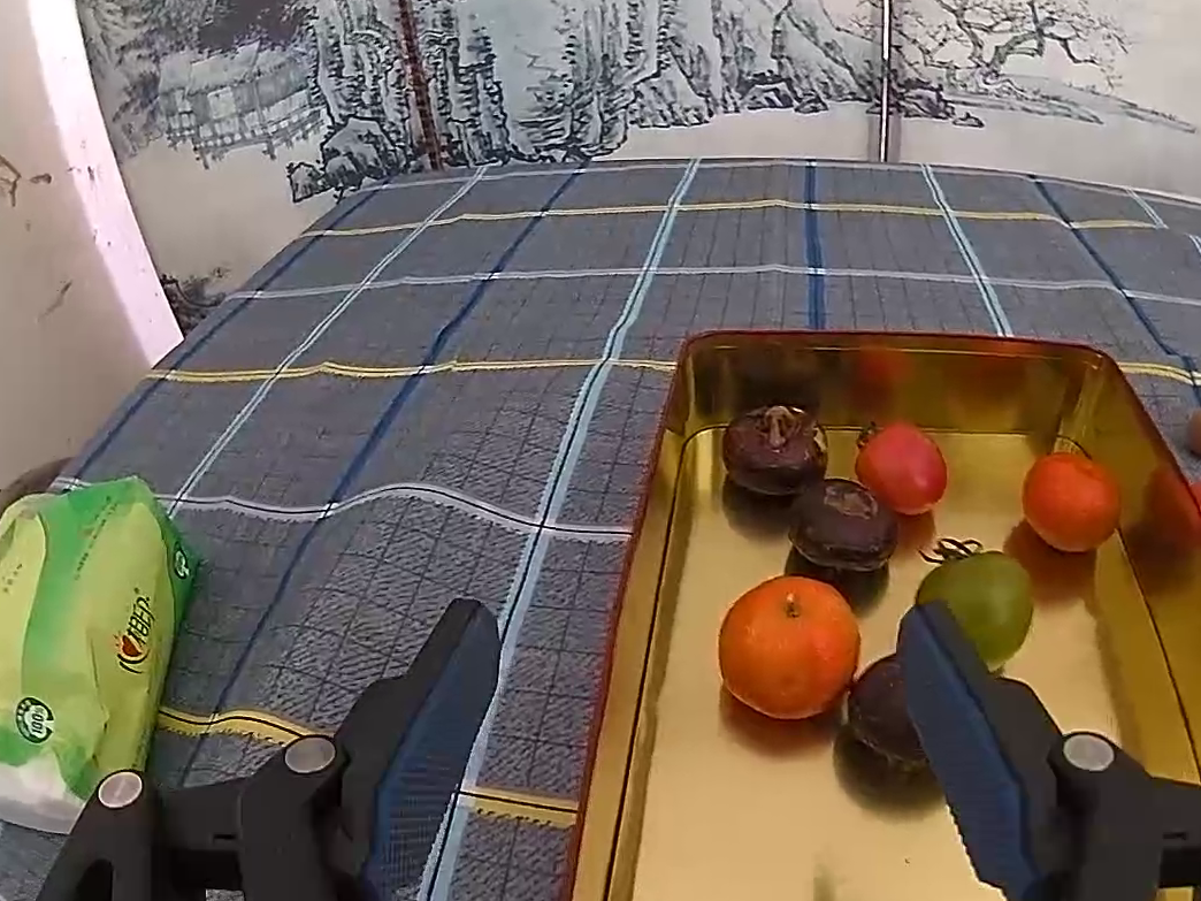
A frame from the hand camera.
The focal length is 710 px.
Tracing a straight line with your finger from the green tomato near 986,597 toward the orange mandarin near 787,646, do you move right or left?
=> left
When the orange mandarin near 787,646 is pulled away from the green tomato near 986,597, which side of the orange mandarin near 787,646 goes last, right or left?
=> right
